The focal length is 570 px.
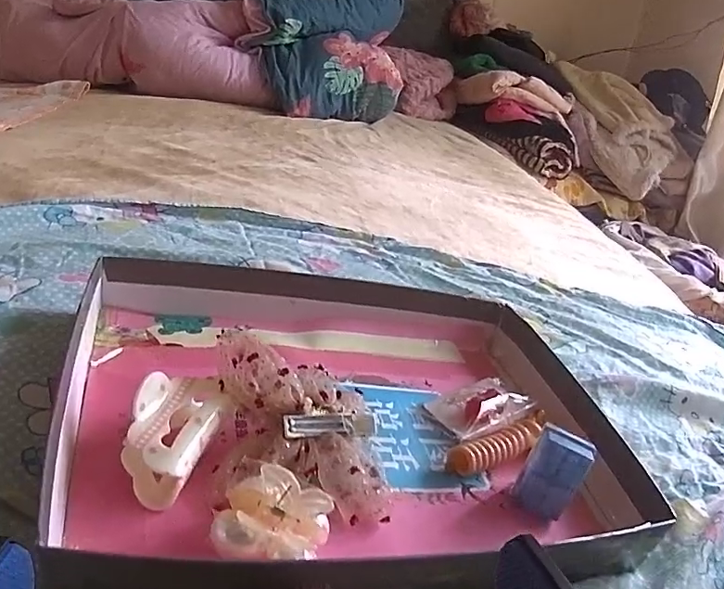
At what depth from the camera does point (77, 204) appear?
0.463 meters

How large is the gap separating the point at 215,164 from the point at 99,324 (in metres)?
0.415

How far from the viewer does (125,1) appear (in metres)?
1.097

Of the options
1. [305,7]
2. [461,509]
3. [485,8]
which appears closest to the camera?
[461,509]

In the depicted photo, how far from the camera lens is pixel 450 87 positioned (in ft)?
5.963

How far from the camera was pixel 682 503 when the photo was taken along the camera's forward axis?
1.027 feet

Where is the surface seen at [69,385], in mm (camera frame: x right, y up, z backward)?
(-128, -38, -227)

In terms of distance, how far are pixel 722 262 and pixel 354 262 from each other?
4.919ft

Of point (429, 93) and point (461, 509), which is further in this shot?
point (429, 93)

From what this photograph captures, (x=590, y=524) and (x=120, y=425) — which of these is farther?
(x=590, y=524)

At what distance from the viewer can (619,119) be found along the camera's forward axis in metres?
1.738

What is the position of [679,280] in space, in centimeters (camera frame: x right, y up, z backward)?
(87.5, 7.1, -139.6)

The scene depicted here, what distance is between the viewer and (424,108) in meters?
1.712

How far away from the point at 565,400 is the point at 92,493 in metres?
0.293

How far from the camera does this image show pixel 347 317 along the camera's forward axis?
400 mm

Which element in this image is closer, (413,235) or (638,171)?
(413,235)

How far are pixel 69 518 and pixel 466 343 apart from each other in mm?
312

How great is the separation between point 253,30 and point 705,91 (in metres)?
1.764

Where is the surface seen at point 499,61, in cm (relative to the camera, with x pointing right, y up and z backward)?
(48.0, 78.7, -178.1)

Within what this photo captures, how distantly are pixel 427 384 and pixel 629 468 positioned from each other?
0.142m

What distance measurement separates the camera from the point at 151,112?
0.983 meters

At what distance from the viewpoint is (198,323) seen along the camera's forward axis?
0.359 m

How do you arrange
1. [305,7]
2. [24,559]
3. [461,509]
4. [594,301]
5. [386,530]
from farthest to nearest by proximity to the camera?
[305,7], [594,301], [461,509], [386,530], [24,559]
